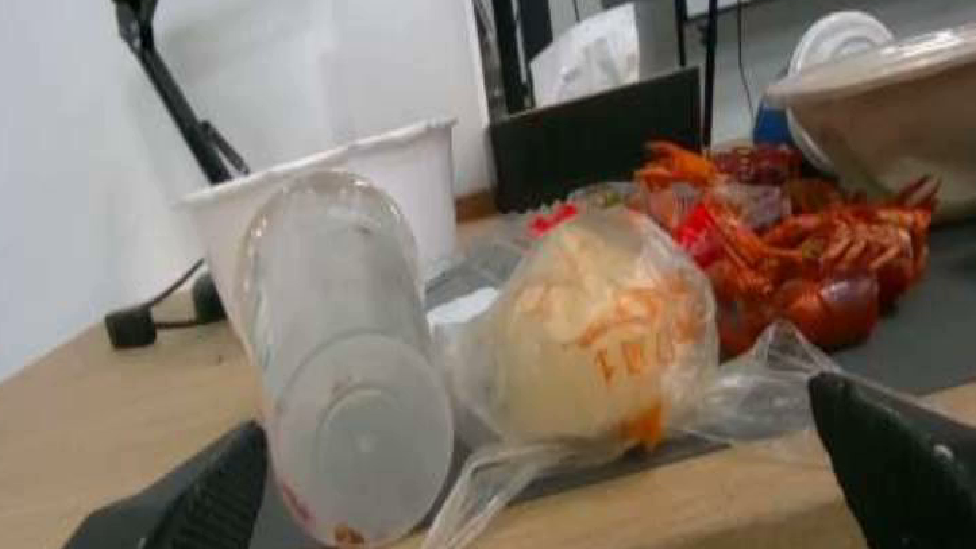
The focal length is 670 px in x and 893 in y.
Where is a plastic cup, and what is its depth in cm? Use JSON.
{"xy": [331, 292], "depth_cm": 22.1}
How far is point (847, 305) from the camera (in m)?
0.243
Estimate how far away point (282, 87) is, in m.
0.769
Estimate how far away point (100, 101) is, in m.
0.770
